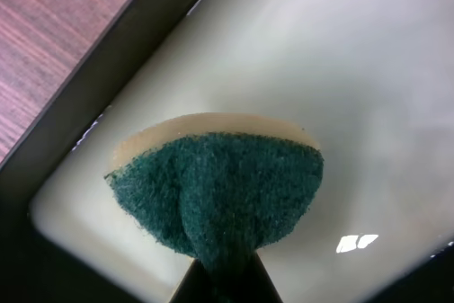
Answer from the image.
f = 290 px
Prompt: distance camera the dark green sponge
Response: 7.7 centimetres.

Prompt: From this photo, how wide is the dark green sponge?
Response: 4.2 centimetres.

